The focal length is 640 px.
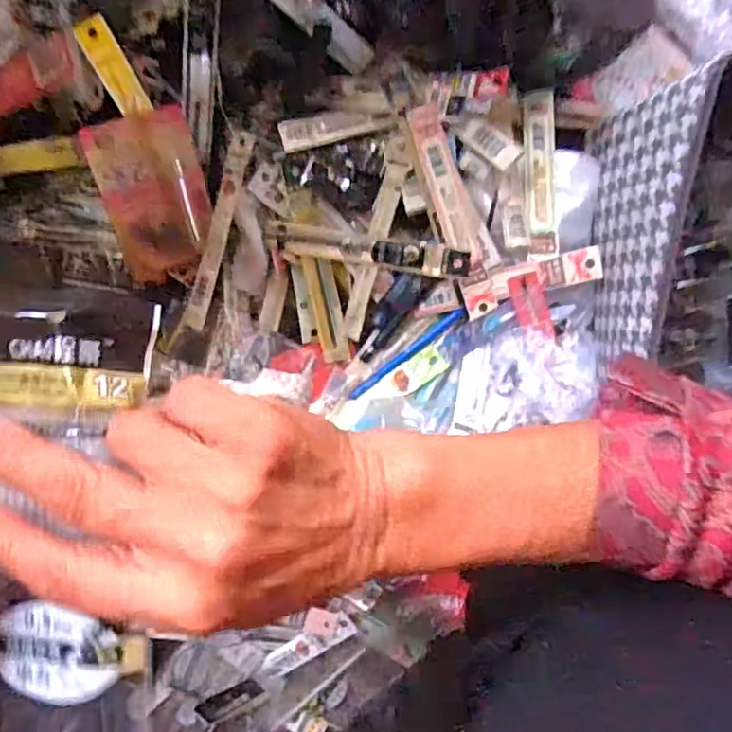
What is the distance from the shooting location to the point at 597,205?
1.818ft

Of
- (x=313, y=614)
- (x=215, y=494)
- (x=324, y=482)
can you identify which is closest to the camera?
(x=215, y=494)

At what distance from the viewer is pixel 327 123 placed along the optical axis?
545 millimetres

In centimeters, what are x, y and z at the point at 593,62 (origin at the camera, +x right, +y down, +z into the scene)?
(20.3, -27.2, 58.4)

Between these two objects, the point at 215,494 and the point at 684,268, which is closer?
the point at 215,494

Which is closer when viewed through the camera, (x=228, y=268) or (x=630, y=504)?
(x=630, y=504)

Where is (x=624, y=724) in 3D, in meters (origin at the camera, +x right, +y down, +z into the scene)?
(0.099, 0.137, 0.244)

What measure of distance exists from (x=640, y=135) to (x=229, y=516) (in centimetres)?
46.5

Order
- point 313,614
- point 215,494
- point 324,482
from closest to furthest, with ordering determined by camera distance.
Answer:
point 215,494, point 324,482, point 313,614

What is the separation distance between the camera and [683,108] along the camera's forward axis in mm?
459

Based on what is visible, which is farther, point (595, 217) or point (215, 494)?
point (595, 217)

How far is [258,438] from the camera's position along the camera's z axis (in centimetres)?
18.9

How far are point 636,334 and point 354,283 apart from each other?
23.1 cm

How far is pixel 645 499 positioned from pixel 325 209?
39.8 centimetres

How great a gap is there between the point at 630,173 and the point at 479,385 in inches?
8.00

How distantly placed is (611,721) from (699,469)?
0.347 ft

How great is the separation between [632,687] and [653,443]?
0.100m

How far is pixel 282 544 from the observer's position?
194 millimetres

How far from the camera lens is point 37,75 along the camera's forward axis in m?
0.504

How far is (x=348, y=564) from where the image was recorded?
215mm

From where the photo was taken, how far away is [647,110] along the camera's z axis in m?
0.505

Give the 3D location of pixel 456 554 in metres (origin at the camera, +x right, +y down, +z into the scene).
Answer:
(0.032, 0.067, 0.227)

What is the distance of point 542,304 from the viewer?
0.542 meters
